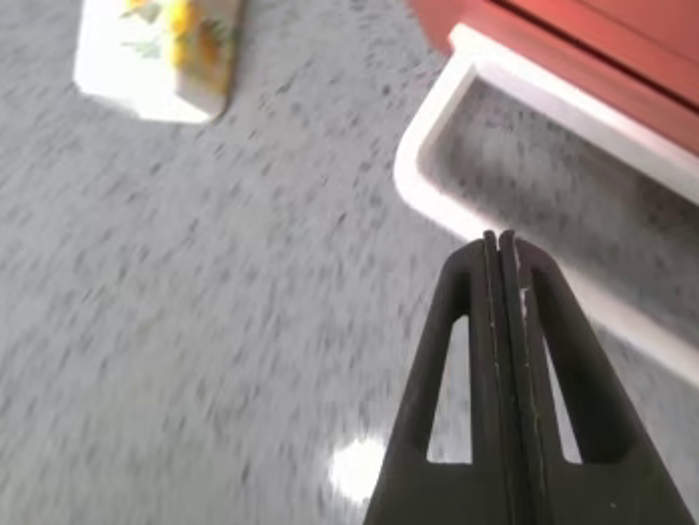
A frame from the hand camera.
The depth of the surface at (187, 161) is 11.3 inches.
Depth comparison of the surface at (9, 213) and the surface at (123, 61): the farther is the surface at (9, 213).
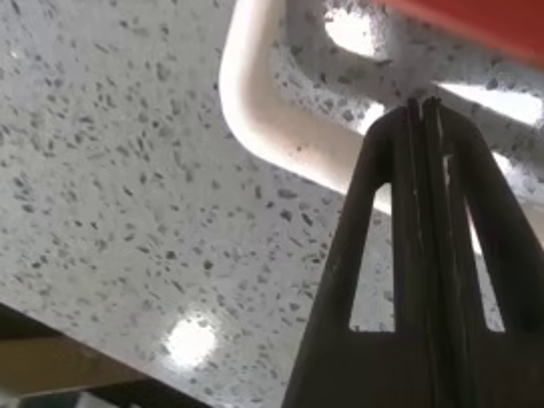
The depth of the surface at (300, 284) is 7.9 inches.
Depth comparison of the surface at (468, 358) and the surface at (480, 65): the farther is the surface at (480, 65).
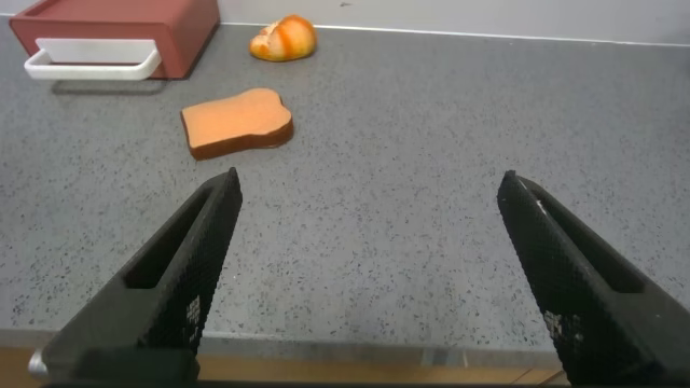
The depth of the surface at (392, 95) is 18.8 inches.
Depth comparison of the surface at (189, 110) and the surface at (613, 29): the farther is the surface at (613, 29).
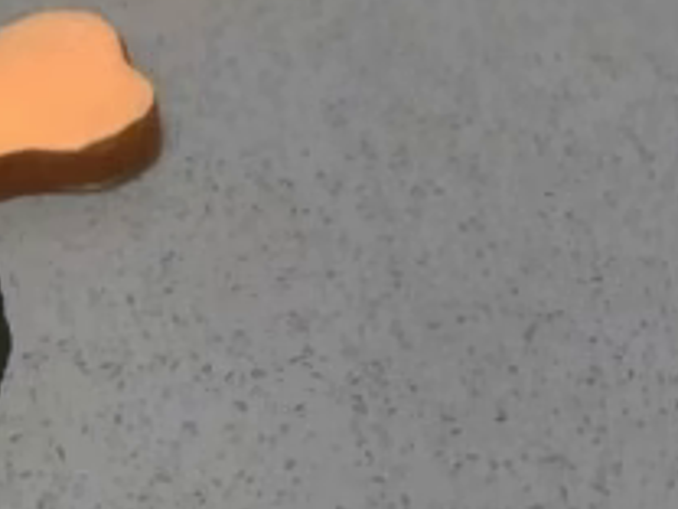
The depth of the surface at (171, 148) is 16.5 inches.
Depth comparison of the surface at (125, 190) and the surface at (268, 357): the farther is the surface at (125, 190).
